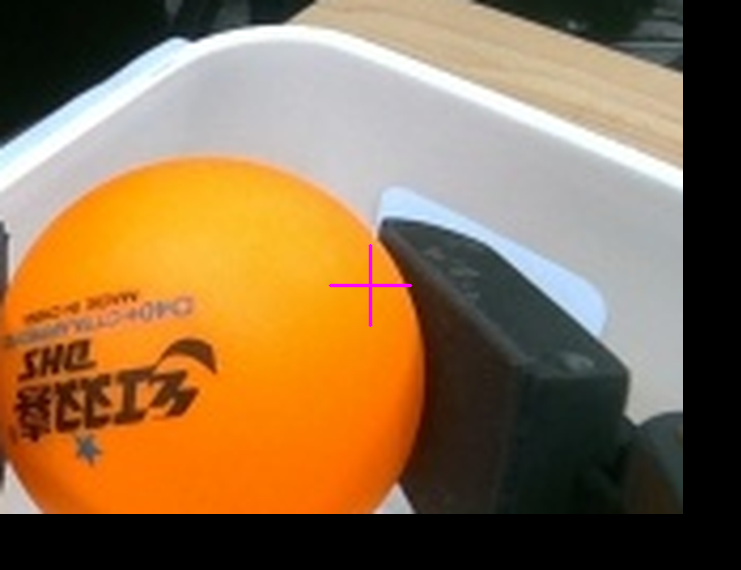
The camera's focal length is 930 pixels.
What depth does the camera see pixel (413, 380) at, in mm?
90

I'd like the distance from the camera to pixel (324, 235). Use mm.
87

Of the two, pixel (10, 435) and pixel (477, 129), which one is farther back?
pixel (477, 129)

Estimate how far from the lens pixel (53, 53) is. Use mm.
1184

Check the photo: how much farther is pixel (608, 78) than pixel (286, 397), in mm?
268

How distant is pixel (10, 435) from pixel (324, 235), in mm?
34

